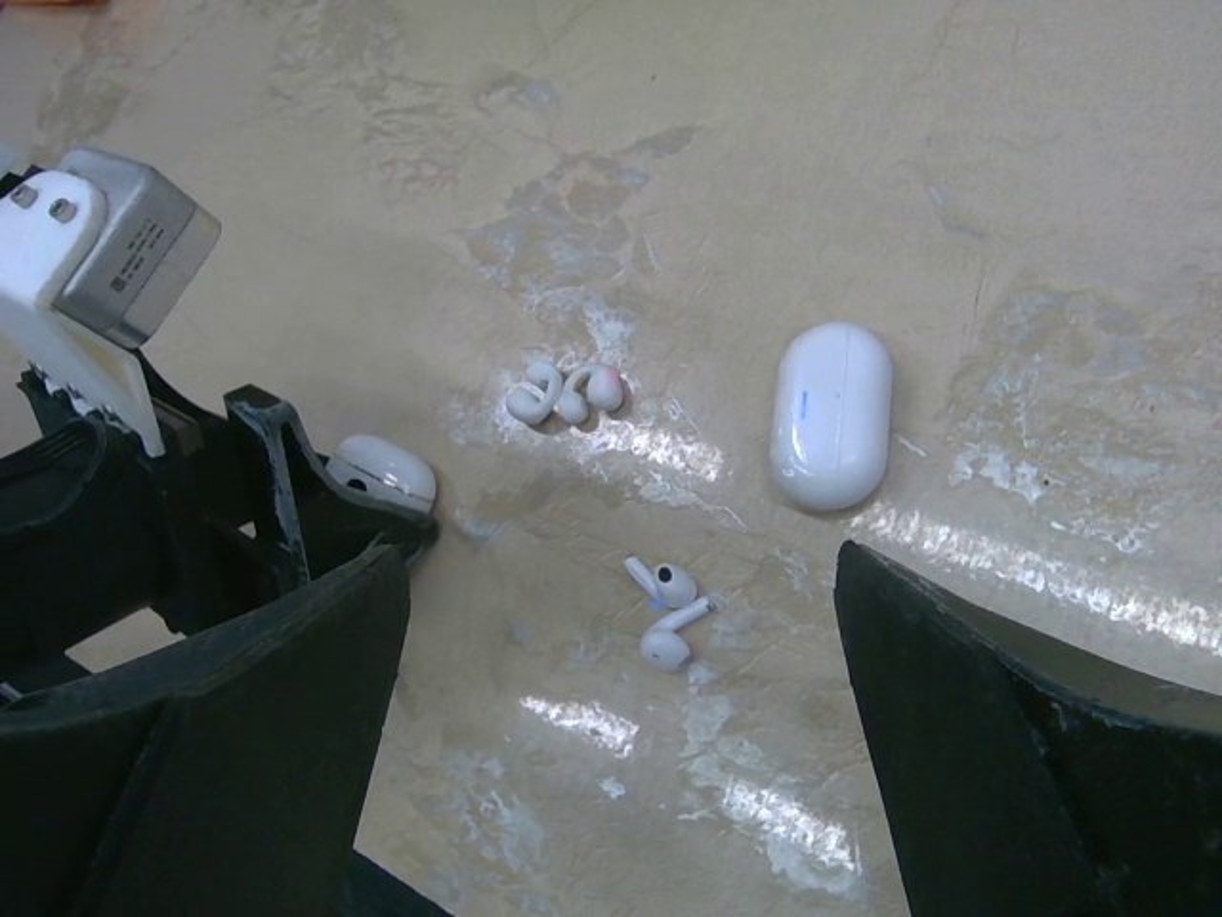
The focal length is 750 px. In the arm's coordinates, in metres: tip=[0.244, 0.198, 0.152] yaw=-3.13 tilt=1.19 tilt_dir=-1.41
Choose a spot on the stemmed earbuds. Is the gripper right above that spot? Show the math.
Stemmed earbuds: at (665, 650)
Spot straight below the gripper: (755, 621)
Offset right in the image ≈ -0.031 m
Offset up in the image ≈ -0.011 m
Image right, in the arm's axes = (cos(yaw), sin(yaw)) = (cos(-3.13), sin(-3.13)) = (-1.000, -0.012)
Image up, in the arm's axes = (-sin(yaw), cos(yaw)) = (0.012, -1.000)
Move = offset right × image right + offset up × image up = -0.031 × (-1.000, -0.012) + (-0.011) × (0.012, -1.000) = (0.031, 0.011) m
New position = tip + move = (0.244, 0.198) + (0.031, 0.011) = (0.275, 0.209) m
Length of the move = √(0.031² + 0.011²) = 0.033 m
Lined up (within 0.02 m)? 0.033 ≥ 0.02, so no
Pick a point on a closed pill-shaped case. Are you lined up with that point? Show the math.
Closed pill-shaped case: at (833, 415)
Spot straight below the gripper: (755, 621)
Offset right in the image ≈ 0.035 m
Offset up in the image ≈ 0.065 m
Image right, in the arm's axes = (cos(yaw), sin(yaw)) = (cos(-3.13), sin(-3.13)) = (-1.000, -0.012)
Image up, in the arm's axes = (-sin(yaw), cos(yaw)) = (0.012, -1.000)
Move = offset right × image right + offset up × image up = 0.035 × (-1.000, -0.012) + 0.065 × (0.012, -1.000) = (-0.034, -0.065) m
New position = tip + move = (0.244, 0.198) + (-0.034, -0.065) = (0.210, 0.133) m
Length of the move = √((-0.034)² + (-0.065)²) = 0.073 m
Lined up (within 0.02 m)? 0.073 ≥ 0.02, so no
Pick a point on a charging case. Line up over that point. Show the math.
Charging case: at (382, 469)
Spot straight below the gripper: (755, 621)
Offset right in the image ≈ -0.149 m
Offset up in the image ≈ 0.066 m
Image right, in the arm's axes = (cos(yaw), sin(yaw)) = (cos(-3.13), sin(-3.13)) = (-1.000, -0.012)
Image up, in the arm's axes = (-sin(yaw), cos(yaw)) = (0.012, -1.000)
Move = offset right × image right + offset up × image up = -0.149 × (-1.000, -0.012) + 0.066 × (0.012, -1.000) = (0.150, -0.064) m
New position = tip + move = (0.244, 0.198) + (0.150, -0.064) = (0.394, 0.134) m
Length of the move = √(0.150² + (-0.064)²) = 0.163 m
Already lined up (within 0.02 m)? 0.163 ≥ 0.02, so no
